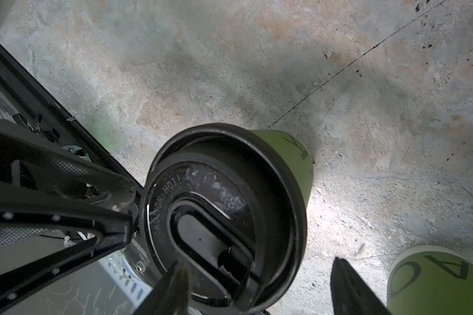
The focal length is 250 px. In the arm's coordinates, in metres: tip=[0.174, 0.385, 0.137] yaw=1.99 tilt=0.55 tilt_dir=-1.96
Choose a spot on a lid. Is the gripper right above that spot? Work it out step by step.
Lid: pixel (223, 216)
Where the gripper would land: (266, 258)
Error right in the image ≈ -0.018 m
Error up in the image ≈ 0.017 m
Image right, in the arm's axes = (cos(yaw), sin(yaw)) = (cos(1.99), sin(1.99)) = (-0.407, 0.913)
Image up, in the arm's axes = (-sin(yaw), cos(yaw)) = (-0.913, -0.407)
Move = error right × image right + error up × image up = -0.018 × (-0.407, 0.913) + 0.017 × (-0.913, -0.407) = (-0.008, -0.023) m
New position = tip + move = (0.174, 0.385) + (-0.008, -0.023) = (0.166, 0.362) m
Length of the move = √((-0.008)² + (-0.023)²) = 0.024 m
Lined up (within 0.02 m)? 0.024 ≥ 0.02, so no
